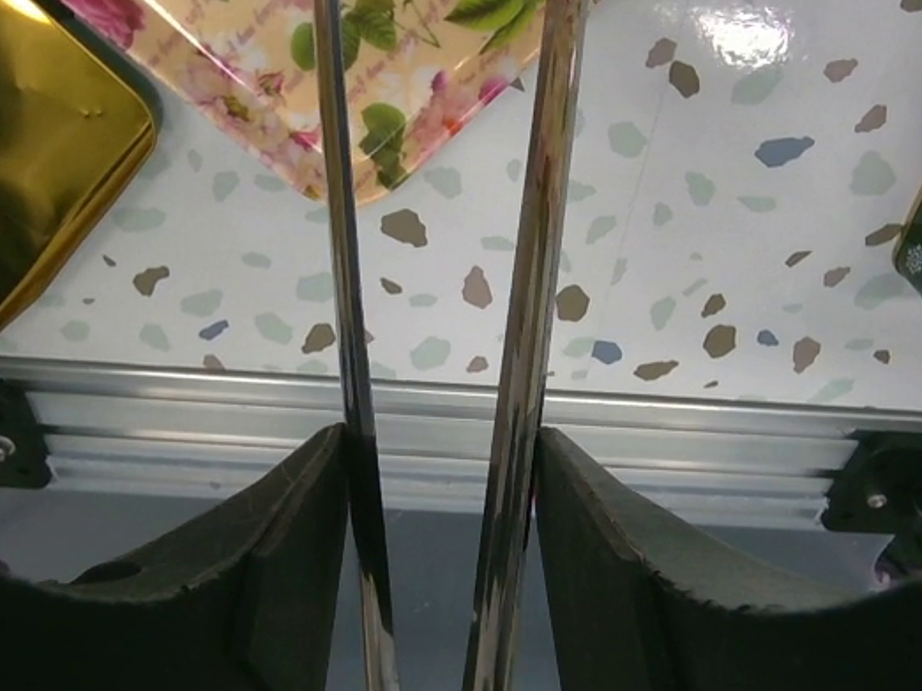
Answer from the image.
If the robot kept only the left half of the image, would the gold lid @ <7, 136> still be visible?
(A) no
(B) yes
B
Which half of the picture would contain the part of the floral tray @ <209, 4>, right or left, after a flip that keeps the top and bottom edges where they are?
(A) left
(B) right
B
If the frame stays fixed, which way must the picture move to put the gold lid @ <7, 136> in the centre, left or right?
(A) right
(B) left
A
